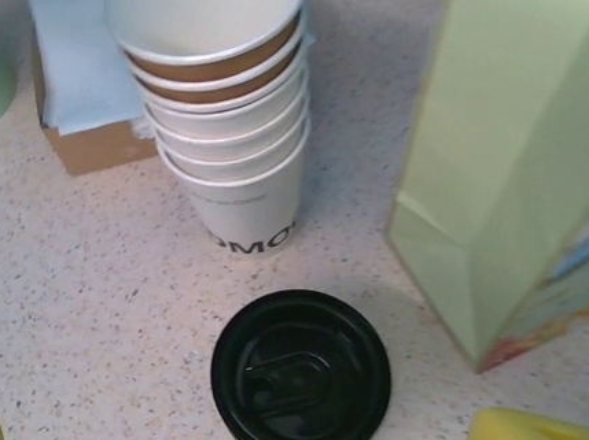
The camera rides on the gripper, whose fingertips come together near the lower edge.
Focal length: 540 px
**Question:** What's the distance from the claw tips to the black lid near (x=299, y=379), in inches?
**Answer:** 7.9 in

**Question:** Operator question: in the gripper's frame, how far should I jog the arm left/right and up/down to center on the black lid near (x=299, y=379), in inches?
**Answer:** 1.5 in right and 4.8 in down

